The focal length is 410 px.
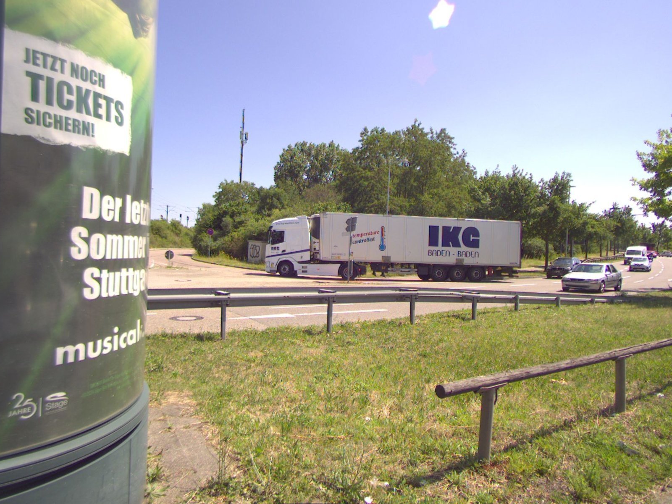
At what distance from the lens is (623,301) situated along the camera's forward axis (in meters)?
13.6

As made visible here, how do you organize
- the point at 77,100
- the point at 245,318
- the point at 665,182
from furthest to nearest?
the point at 665,182 → the point at 245,318 → the point at 77,100

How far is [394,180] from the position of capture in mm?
44200

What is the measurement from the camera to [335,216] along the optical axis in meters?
25.5

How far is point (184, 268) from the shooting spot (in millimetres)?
25145

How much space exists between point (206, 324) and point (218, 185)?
48.4 m

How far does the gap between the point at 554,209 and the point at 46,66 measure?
4339 centimetres

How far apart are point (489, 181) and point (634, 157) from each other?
54.9 ft

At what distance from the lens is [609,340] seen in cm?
725

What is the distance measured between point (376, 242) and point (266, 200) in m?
23.8

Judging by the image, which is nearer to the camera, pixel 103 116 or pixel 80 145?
pixel 80 145

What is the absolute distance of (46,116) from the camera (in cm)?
151

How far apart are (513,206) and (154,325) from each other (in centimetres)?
3064

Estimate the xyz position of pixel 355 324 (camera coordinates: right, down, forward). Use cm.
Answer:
(37, 138, 825)

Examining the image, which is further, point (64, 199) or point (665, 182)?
point (665, 182)

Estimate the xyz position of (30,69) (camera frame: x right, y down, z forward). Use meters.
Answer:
(-1.14, -0.65, 1.49)

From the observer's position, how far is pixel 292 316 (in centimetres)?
993

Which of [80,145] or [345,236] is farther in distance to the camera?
[345,236]

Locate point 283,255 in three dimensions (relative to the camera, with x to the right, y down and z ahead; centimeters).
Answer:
(-340, 21, 2623)

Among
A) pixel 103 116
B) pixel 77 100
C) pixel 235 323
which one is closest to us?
pixel 77 100

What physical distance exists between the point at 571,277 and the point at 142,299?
20.6 m

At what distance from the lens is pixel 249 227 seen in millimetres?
40472

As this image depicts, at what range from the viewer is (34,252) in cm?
149
